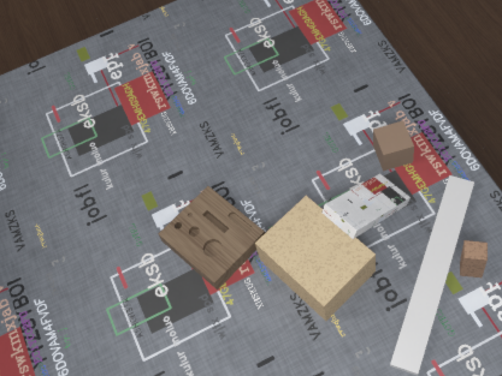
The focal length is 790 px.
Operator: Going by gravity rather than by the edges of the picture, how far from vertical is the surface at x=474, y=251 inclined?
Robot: 89°
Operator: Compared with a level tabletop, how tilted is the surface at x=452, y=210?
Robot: 0°
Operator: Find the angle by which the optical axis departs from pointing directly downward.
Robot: 30°
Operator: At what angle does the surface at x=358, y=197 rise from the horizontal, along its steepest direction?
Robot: 29°
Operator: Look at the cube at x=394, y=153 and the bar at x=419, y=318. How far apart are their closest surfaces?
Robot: 5 centimeters
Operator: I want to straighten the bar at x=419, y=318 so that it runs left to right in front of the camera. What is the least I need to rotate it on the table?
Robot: 68°
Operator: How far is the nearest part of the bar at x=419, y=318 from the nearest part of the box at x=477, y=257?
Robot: 1 centimeter
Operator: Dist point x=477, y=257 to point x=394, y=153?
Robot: 18 centimeters
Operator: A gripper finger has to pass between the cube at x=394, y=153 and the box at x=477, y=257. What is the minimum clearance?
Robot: 15 centimeters
